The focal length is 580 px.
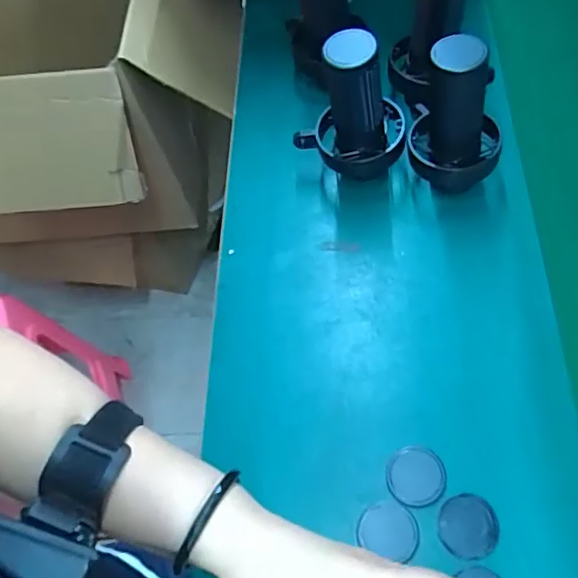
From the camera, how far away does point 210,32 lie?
3.192ft

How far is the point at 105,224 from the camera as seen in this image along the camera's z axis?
3.643 feet

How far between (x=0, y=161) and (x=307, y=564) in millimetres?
776

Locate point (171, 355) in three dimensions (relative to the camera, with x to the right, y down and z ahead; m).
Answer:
(-0.295, 0.170, 1.504)

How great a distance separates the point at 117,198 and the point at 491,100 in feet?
1.767

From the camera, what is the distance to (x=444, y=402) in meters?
0.535

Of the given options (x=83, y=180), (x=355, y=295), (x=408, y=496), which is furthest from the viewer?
(x=83, y=180)

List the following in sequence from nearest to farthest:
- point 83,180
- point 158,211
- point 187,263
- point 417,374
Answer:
1. point 417,374
2. point 83,180
3. point 158,211
4. point 187,263

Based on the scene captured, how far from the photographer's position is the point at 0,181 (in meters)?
0.875

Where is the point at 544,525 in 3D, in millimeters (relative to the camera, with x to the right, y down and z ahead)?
(215, 199, 475)

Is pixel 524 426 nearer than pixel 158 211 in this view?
Yes

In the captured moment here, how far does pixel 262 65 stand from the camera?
81.7 centimetres

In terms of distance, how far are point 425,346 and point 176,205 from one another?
65.2 centimetres

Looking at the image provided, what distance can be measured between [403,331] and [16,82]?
613mm

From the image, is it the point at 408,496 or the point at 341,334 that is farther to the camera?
the point at 341,334

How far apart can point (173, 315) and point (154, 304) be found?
0.057 meters

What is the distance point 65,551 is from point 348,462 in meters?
0.281

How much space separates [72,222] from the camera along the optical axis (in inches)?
43.30

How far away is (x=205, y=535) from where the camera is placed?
0.304m

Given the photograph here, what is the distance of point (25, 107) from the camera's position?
2.702 ft

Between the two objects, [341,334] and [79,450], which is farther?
[341,334]

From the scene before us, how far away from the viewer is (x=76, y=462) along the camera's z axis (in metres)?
0.306

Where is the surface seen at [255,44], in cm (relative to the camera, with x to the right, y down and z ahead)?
(-4.7, -35.0, 84.8)
